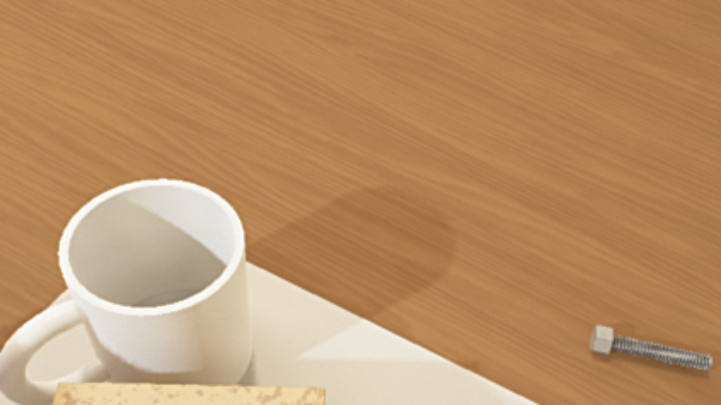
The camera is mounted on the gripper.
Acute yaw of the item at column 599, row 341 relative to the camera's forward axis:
81 degrees
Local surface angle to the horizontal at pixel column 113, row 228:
90 degrees
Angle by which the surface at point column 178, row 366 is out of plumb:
0 degrees
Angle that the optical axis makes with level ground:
47 degrees
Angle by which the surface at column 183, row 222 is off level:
90 degrees
